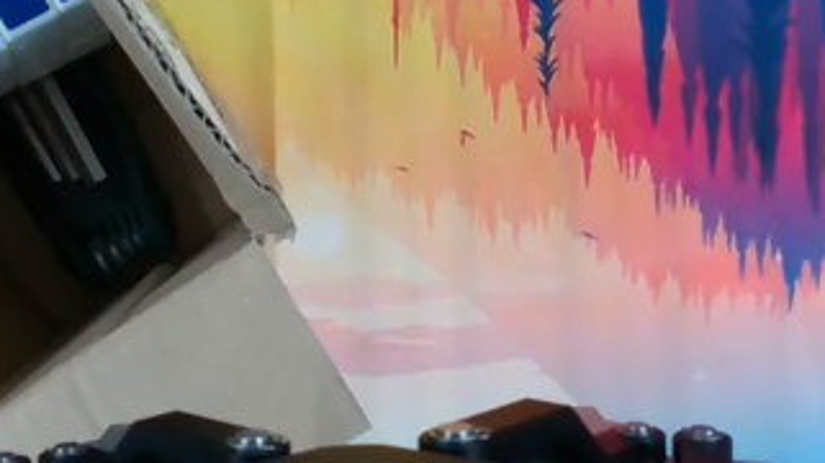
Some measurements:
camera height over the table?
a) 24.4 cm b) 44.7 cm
b
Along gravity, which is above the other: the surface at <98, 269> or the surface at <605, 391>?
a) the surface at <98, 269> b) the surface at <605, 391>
a
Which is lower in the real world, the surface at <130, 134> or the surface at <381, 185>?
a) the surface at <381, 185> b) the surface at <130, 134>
a
